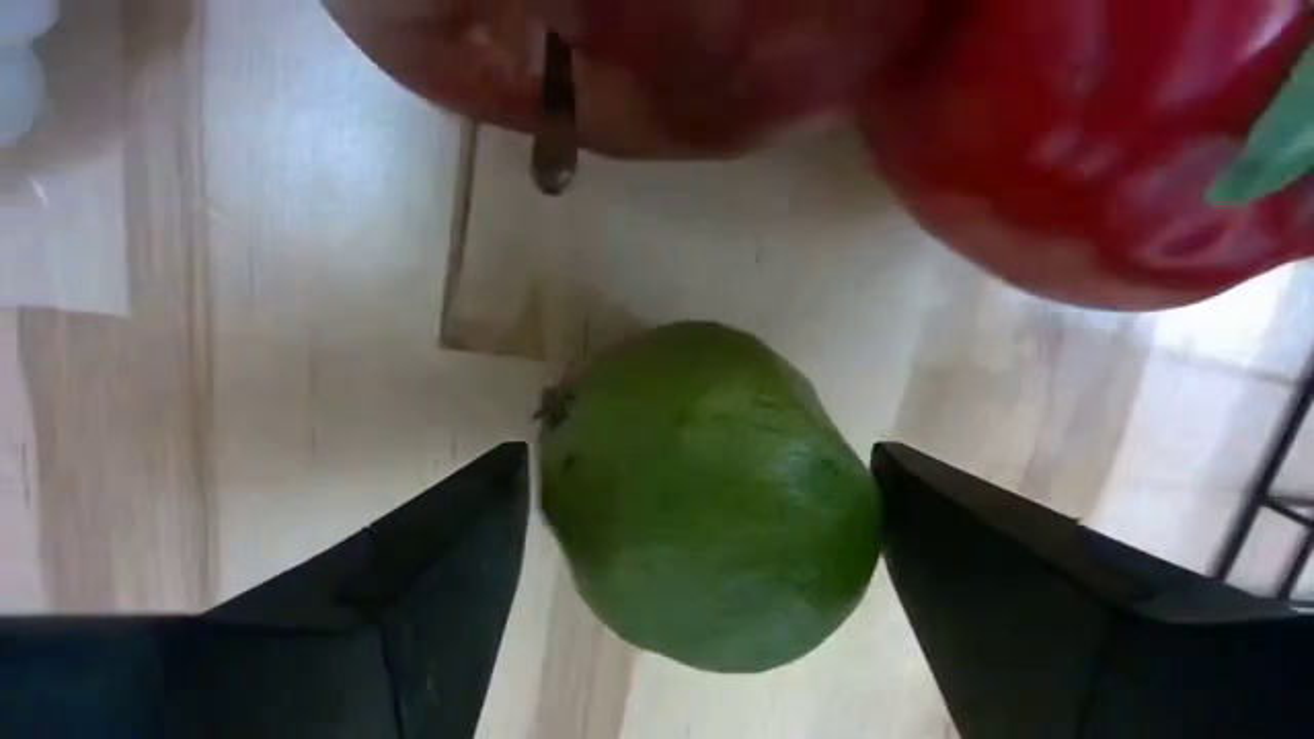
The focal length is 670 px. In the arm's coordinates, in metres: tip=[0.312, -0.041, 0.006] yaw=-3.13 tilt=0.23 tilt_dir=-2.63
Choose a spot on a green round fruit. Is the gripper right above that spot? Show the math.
Green round fruit: pixel (707, 493)
Spot straight below the gripper: (719, 477)
Gap right in the picture ≈ -0.008 m
Gap up in the picture ≈ 0.009 m, ignoring height (the point only appears below the landing spot because of the viewpoint)
Picture right, in the arm's axes = (cos(yaw), sin(yaw)) = (cos(-3.13), sin(-3.13)) = (-1.000, -0.012)
Picture up, in the arm's axes = (-sin(yaw), cos(yaw)) = (0.012, -1.000)
Move = gap right × picture right + gap up × picture up = -0.008 × (-1.000, -0.012) + 0.009 × (0.012, -1.000) = (0.008, -0.009) m
Goal = tip + move = (0.312, -0.041) + (0.008, -0.009) = (0.320, -0.050) m
Length of the move = √(0.008² + (-0.009)²) = 0.012 m
Lined up (within 0.02 m)? 0.012 < 0.02, so yes
